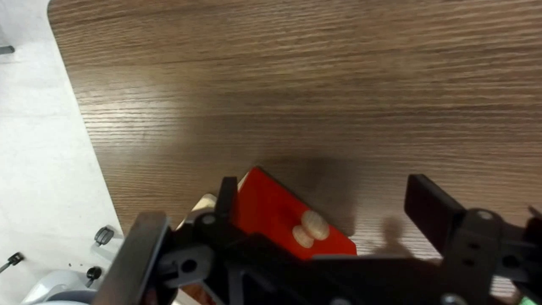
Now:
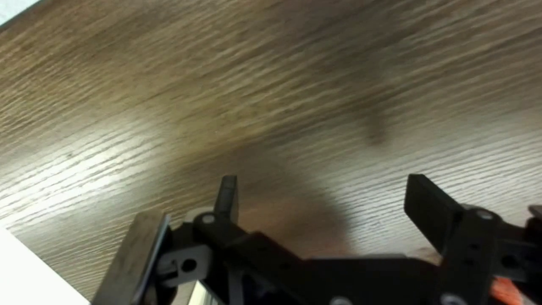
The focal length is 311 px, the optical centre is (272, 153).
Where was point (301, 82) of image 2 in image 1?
[325, 84]
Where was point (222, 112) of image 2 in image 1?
[266, 85]
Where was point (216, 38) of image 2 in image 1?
[281, 36]
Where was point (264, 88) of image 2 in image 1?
[299, 79]
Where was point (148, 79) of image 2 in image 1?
[227, 45]
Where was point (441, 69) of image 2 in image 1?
[418, 110]
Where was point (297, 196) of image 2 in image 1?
[292, 166]
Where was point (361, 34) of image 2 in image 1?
[374, 68]
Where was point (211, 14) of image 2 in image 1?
[285, 20]
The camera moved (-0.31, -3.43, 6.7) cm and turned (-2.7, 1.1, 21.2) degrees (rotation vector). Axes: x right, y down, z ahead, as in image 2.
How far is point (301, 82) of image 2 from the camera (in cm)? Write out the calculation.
Same point in image 1: (325, 84)
Lens distortion: small
Without the rotation = (325, 84) rotated by (2.7, -1.1, -21.2) degrees = (288, 55)
Shift in y = 55 - 82 = -27 px
Pixels from centre = 55 - 153 = -98 px
Depth = (focal length * move down - pixels from centre * move ahead) / shift = (311 * (-3.43) - (-98) * 6.7) / (-27) = (-1066.73 - (-656.6)) / (-27) = -410.13 / (-27) = 15.2 cm
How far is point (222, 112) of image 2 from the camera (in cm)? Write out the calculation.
Same point in image 1: (266, 85)
Lens distortion: small
Without the rotation = (266, 85) rotated by (2.7, -1.1, -21.2) degrees = (233, 78)
Shift in y = 78 - 112 = -34 px
Pixels from centre = 78 - 153 = -75 px
Depth = (focal length * move down - pixels from centre * move ahead) / shift = (311 * (-3.43) - (-75) * 6.7) / (-34) = (-1066.73 - (-502.5)) / (-34) = -564.23 / (-34) = 16.6 cm
